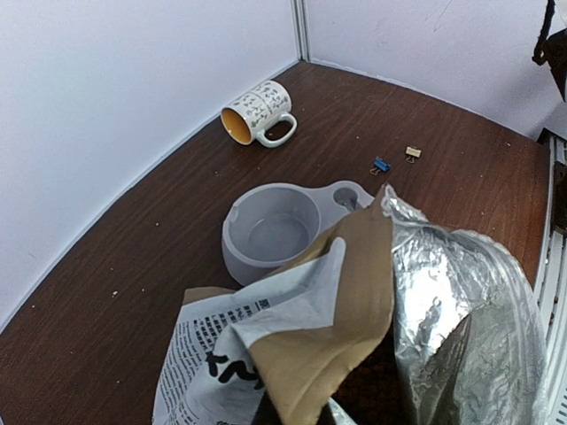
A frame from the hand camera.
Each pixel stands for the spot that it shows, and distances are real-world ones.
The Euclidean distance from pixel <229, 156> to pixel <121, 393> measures 45 cm.
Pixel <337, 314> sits 10 cm from the camera.
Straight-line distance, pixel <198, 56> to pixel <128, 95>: 18 cm.
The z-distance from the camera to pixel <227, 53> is 62 cm.
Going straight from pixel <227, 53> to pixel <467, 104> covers 60 cm.
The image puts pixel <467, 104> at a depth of 62 cm.
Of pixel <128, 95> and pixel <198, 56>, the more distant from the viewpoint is pixel <198, 56>.
